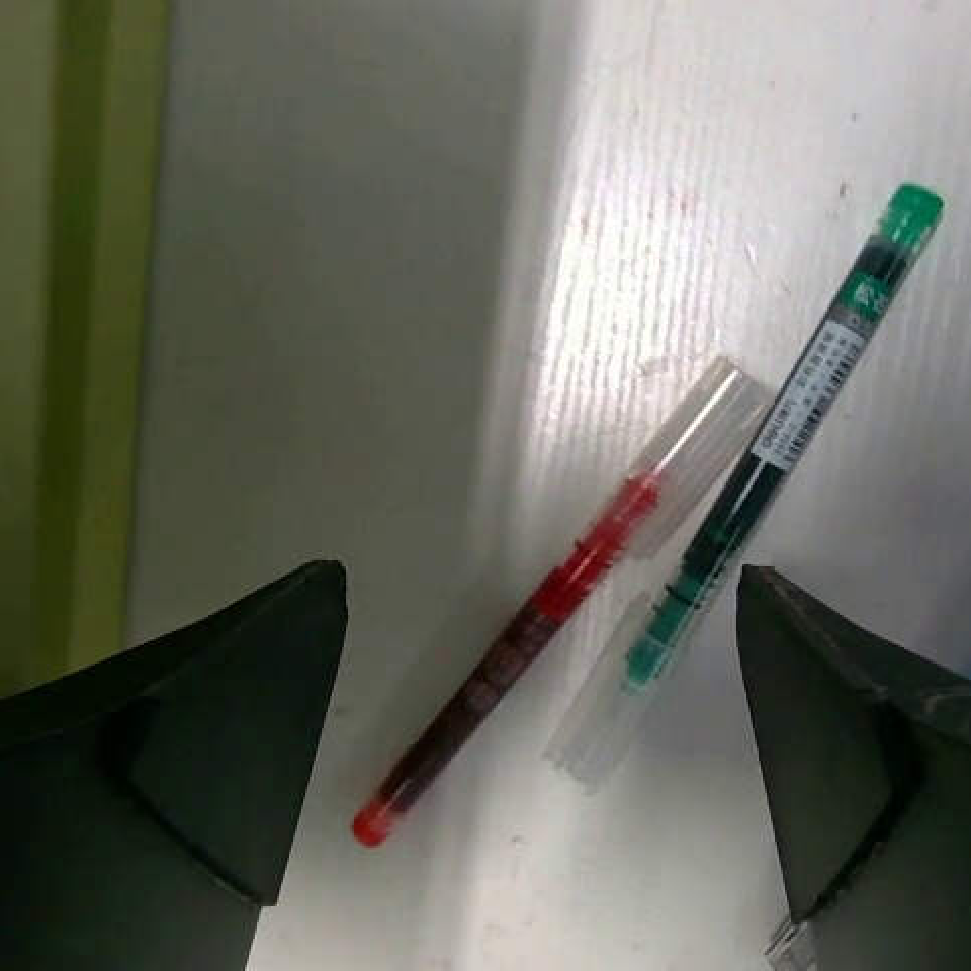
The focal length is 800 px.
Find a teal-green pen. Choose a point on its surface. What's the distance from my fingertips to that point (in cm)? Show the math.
Where the fingertips would meet: pixel (536, 582), depth ≈ 14.9 cm
Teal-green pen: pixel (595, 733), depth ≈ 18.1 cm
Forward = object depth - fingertip depth = 18.1 - 14.9 = 3.2 cm
Right of the fingertips ≈ 1.2 cm
Down from the fingertips ≈ 3.8 cm
Total distance = sqrt(forward^2 + right^2 + down^2) = sqrt(3.2^2 + 1.2^2 + 3.8^2) = 5.1 cm
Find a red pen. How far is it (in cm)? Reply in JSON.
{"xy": [676, 466], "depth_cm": 16.7}
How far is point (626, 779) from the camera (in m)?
0.18
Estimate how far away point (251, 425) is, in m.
0.19
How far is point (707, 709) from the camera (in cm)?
17.4
